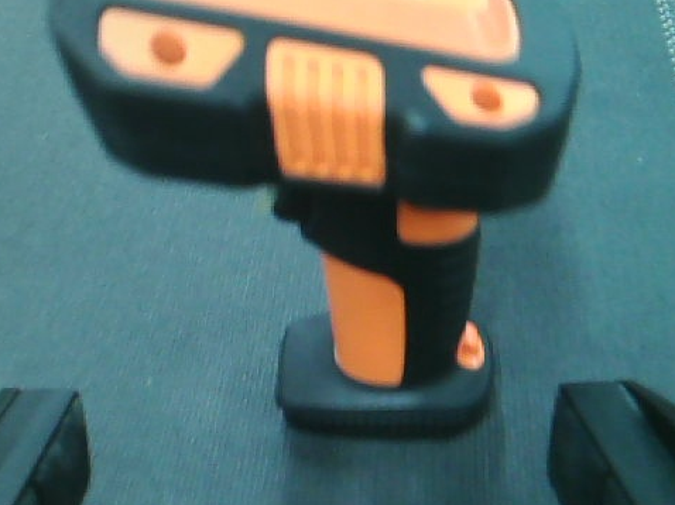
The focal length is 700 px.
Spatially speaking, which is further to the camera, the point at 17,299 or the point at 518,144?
the point at 17,299

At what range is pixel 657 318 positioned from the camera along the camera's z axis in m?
0.281

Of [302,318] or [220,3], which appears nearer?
[220,3]

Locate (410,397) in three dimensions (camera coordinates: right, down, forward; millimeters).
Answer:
(25, 49, 241)

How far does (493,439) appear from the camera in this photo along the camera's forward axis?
0.255 m

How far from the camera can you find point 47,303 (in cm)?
30.7

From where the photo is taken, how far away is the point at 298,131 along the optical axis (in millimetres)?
130

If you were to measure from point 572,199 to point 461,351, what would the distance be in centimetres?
11.5

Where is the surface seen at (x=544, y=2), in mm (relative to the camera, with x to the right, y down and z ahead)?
(43, -52, 147)

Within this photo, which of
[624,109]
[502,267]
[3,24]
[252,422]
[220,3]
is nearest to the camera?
[220,3]

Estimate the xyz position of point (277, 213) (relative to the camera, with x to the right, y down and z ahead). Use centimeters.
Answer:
(-1.6, -1.0, 18.3)

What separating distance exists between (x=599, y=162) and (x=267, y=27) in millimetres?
249

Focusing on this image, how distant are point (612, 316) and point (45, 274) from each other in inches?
9.66

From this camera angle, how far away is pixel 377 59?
0.130 metres

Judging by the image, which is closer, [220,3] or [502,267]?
[220,3]

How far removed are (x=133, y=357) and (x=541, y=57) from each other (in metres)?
0.210

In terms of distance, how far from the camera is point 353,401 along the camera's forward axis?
24.1 cm

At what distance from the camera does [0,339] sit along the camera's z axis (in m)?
0.297

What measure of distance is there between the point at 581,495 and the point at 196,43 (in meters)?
0.095

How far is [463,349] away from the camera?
24.7cm

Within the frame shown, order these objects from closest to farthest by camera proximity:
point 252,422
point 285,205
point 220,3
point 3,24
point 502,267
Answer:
point 220,3 < point 285,205 < point 252,422 < point 502,267 < point 3,24

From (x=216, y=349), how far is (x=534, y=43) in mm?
190

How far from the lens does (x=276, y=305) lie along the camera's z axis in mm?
298
